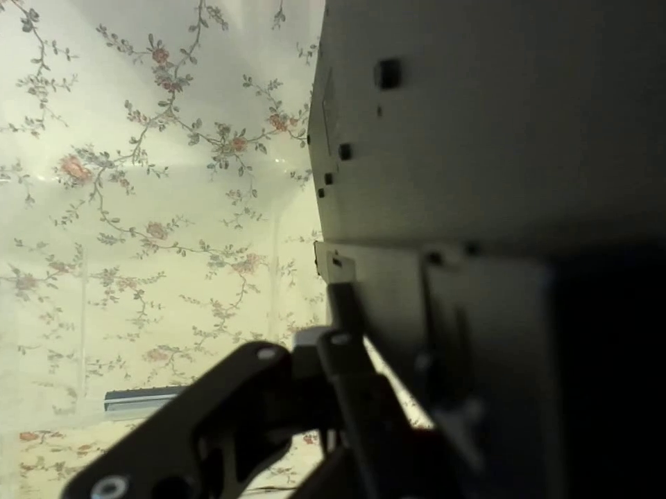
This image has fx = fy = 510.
1. Check: the point at (137, 466) nearer than 0.1 meters to camera?
yep
2. In this picture, how far from the camera is the point at (306, 300)? [m] A rough figure will do.
approx. 0.73 meters
3. What's the depth of the point at (95, 333) in this frame? [m] A rough figure will do.
approx. 0.72 meters
4. which is nearer, the point at (7, 302) or the point at (227, 344)
the point at (7, 302)
5. Determine whether the point at (36, 233) is positioned at a distance of less than 1 meter from the camera.
yep
6. Quick one: depth of the point at (261, 313)? [m] A rough figure will do.
approx. 0.74 meters
7. Determine the distance from the point at (227, 344) to the point at (306, 300). [m] A rough figure will do.
approx. 0.16 meters
